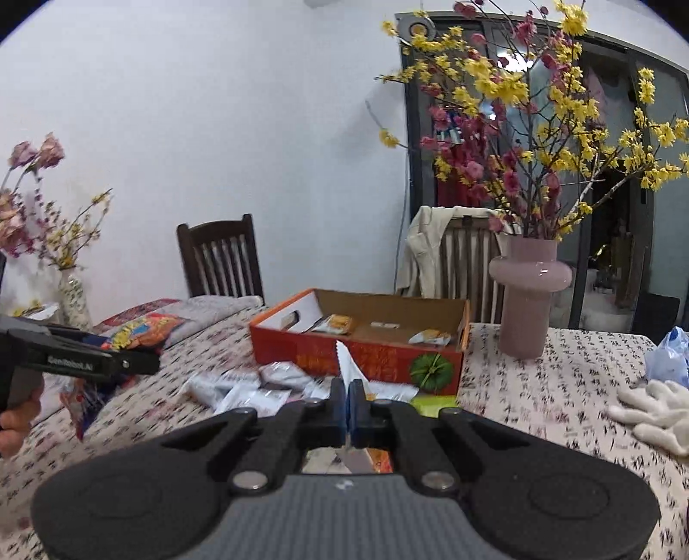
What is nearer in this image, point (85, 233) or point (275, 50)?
point (85, 233)

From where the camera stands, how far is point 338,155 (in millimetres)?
1766

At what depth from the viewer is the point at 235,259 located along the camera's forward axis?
122.6cm

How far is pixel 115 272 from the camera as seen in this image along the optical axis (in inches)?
29.23

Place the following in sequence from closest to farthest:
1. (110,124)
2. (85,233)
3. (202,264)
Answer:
(85,233) < (110,124) < (202,264)

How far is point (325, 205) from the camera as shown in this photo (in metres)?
1.86

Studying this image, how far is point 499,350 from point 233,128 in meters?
1.27

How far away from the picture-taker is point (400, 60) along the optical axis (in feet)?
5.00

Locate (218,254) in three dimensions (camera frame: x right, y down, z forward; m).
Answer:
(-0.480, -0.213, 1.125)

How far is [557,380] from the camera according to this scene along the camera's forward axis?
392 mm

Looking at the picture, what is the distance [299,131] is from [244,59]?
23.17 inches

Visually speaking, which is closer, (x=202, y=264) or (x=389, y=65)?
(x=202, y=264)

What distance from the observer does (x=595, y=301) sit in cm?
242.0

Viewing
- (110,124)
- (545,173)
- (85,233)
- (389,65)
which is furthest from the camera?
(389,65)

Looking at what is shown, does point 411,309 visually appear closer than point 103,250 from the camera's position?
Yes

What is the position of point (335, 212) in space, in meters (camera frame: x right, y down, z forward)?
(-0.062, -0.593, 1.871)

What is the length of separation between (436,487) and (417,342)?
18.55 inches

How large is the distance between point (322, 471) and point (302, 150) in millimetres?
1784

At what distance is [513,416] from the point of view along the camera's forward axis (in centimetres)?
33.3

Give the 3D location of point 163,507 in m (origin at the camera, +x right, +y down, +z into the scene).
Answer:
(-0.032, 0.035, 0.042)

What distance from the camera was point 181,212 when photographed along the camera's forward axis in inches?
37.75

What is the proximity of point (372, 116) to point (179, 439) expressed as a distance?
2.02 m

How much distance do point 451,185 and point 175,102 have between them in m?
1.16
